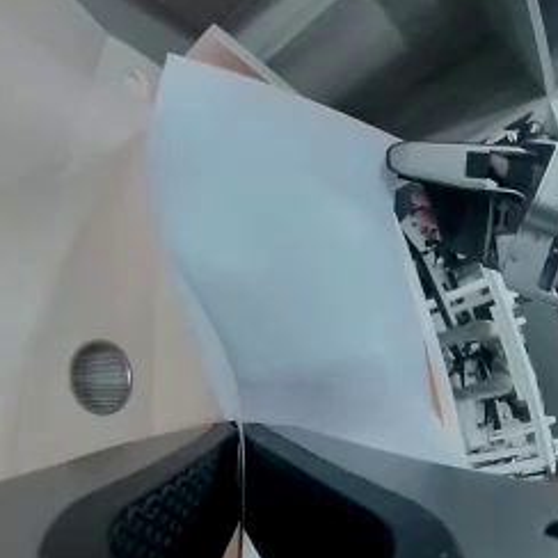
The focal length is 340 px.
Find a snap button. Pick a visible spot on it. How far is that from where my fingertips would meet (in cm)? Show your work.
Where the fingertips would meet: at (258, 413), depth ≈ 11.0 cm
Snap button: at (99, 378), depth ≈ 12.4 cm
Forward = object depth - fingertip depth = 12.4 - 11.0 = 1.4 cm
Right of the fingertips ≈ -6.0 cm
Down from the fingertips ≈ -0.6 cm
Distance = √(forward² + right² + down²) = √(1.4² + (-6.0)² + (-0.6)²) = 6.2 cm
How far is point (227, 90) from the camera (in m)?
0.20
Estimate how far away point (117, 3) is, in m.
0.26
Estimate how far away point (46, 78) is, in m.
0.16
